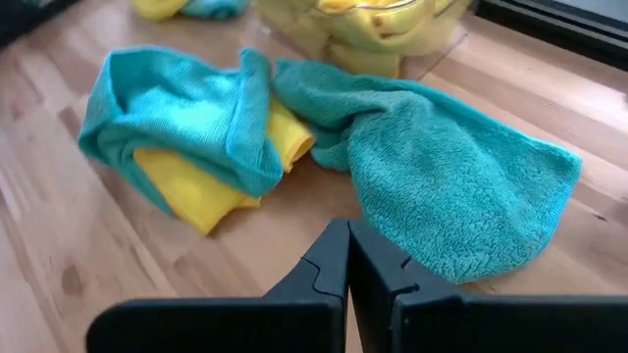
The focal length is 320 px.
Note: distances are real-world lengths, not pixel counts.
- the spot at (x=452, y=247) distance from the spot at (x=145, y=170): 27.2 cm
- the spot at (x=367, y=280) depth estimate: 7.7 cm
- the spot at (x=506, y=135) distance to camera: 26.3 cm
